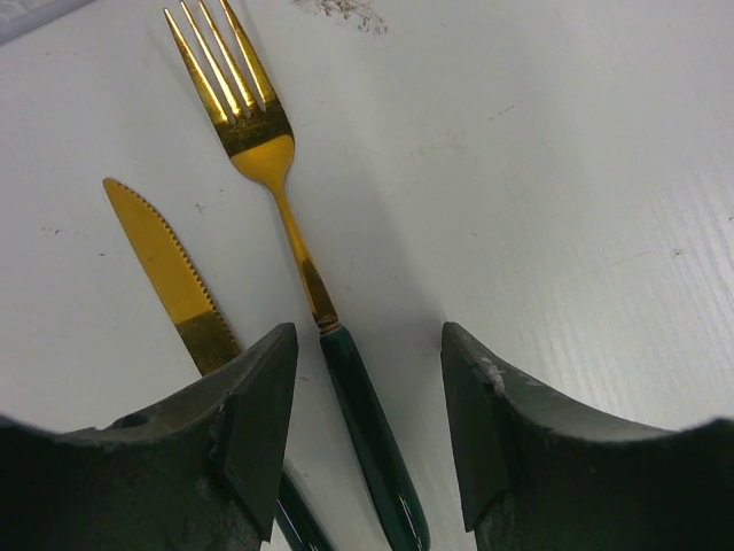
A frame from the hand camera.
1. Identify whether the fork at 256,132 is left or right of the gripper in the image.
left
2. Forward distance along the gripper's pointing direction, fingertips to the fork at 256,132?
approximately 4.8 centimeters
